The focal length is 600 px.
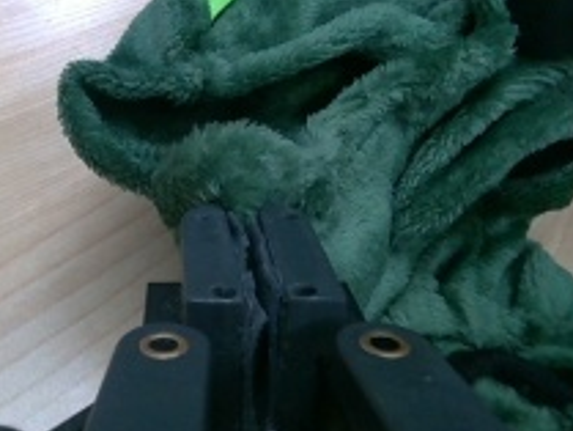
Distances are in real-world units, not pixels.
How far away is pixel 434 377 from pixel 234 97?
0.081 meters

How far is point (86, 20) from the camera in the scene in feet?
0.816

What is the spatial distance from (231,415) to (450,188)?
10.5cm

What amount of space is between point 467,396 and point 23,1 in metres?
0.250

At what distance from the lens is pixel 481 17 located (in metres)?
0.159

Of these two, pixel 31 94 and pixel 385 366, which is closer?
pixel 385 366

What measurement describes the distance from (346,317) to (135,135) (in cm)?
7.4

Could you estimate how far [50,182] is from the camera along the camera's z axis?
200 millimetres

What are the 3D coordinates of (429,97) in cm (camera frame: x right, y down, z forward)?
(3.2, -2.8, 14.8)

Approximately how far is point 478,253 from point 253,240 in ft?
0.378

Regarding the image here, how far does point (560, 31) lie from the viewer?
161 mm

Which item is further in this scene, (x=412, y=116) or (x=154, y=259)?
(x=154, y=259)

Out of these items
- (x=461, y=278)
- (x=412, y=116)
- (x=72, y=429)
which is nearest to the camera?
(x=72, y=429)

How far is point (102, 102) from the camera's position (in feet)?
0.431

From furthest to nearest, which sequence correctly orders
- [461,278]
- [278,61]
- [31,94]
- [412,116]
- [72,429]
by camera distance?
[31,94]
[461,278]
[412,116]
[278,61]
[72,429]

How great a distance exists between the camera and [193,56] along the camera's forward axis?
0.134 meters

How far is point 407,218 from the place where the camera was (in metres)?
0.166

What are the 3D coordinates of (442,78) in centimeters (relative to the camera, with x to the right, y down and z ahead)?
(3.6, -3.2, 14.8)

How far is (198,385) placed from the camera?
64mm

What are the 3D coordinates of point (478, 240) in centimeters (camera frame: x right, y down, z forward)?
(5.6, 0.7, 19.0)

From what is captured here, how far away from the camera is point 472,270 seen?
19.1 centimetres
